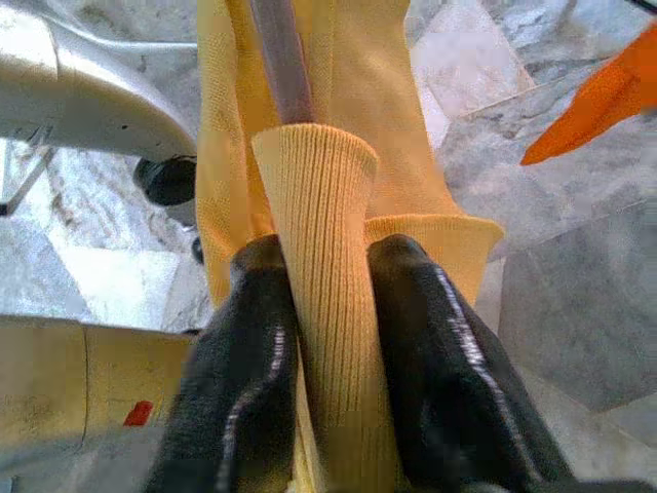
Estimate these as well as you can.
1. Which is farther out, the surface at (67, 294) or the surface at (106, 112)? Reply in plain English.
Probably the surface at (67, 294).
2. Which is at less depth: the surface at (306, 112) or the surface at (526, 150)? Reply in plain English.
The surface at (306, 112) is nearer.
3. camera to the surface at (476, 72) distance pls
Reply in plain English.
89.3 cm, roughly.
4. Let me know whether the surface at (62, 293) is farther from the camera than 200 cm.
No
